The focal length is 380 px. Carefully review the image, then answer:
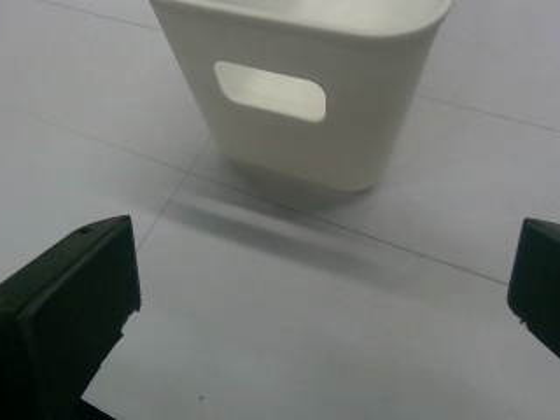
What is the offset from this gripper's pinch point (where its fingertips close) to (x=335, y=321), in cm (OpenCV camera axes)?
(1.3, 4.0, 4.8)

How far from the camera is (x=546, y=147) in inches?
7.55

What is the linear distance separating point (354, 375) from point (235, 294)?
59mm

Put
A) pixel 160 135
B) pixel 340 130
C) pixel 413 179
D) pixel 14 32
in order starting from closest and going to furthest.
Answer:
pixel 340 130 → pixel 413 179 → pixel 160 135 → pixel 14 32

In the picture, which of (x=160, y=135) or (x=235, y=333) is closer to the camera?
(x=235, y=333)

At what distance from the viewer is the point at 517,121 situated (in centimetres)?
20.1

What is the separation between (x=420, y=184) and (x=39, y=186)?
198mm

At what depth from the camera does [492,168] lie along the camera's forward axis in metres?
0.188

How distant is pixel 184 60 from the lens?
0.135 meters

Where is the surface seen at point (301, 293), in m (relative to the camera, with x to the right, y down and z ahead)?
(0.010, 0.036, 0.166)

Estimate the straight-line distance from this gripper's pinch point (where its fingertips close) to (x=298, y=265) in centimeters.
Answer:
6.3

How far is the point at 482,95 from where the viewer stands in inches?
8.29

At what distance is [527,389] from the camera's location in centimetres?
14.3

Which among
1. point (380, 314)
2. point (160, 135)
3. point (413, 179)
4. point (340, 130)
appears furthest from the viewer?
point (160, 135)

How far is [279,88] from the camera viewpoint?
219mm

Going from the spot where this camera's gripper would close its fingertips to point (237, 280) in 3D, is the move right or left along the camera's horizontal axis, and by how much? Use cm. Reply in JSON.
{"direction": "left", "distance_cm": 3.0}

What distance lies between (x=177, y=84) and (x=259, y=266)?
0.419ft

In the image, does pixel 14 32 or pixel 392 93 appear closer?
pixel 392 93

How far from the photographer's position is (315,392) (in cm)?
14.8

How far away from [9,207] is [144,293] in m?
0.093

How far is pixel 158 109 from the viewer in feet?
0.730

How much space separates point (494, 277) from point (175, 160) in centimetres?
16.4

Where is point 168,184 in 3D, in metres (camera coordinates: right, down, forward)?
(-0.057, -0.013, 0.198)

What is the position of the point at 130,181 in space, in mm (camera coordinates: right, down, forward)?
(-78, -15, 201)

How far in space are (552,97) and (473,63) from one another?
0.046m

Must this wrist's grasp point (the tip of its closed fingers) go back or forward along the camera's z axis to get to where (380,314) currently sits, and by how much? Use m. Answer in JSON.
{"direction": "forward", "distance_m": 0.048}
